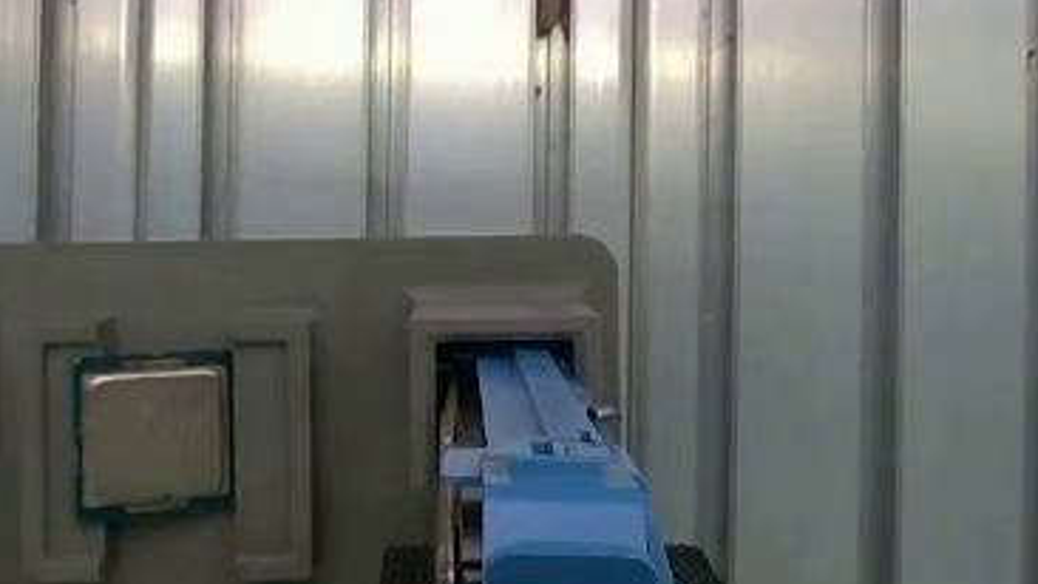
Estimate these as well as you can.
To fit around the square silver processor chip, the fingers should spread 3 centimeters.
